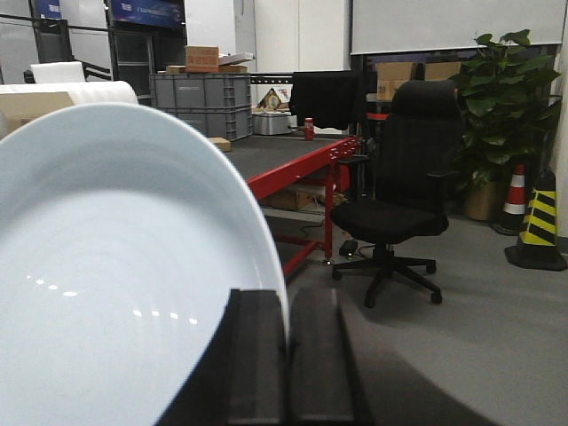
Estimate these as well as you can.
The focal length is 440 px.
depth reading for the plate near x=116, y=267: 0.6 ft
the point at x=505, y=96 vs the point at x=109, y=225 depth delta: 9.0 ft
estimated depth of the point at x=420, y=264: 8.2 ft
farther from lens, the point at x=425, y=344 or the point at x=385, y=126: the point at x=385, y=126
